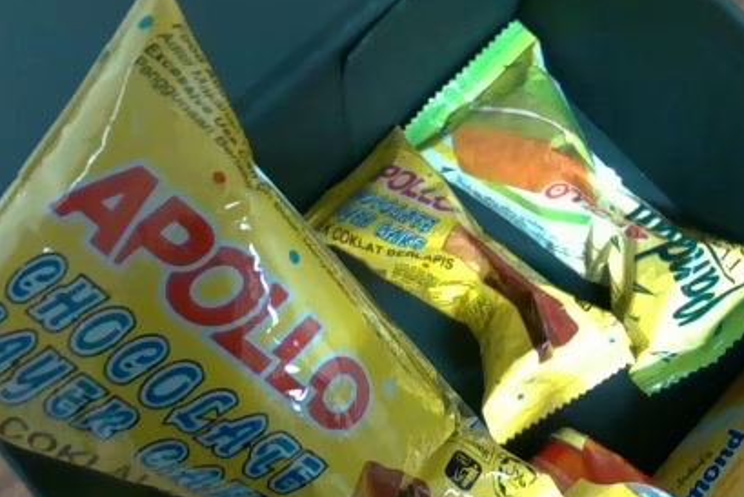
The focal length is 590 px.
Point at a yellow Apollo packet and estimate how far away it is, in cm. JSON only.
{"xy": [390, 215], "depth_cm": 17.8}
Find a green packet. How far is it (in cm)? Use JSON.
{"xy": [697, 284], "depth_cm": 16.2}
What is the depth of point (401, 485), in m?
0.08
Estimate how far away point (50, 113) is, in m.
0.16
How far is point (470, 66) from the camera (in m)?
0.20
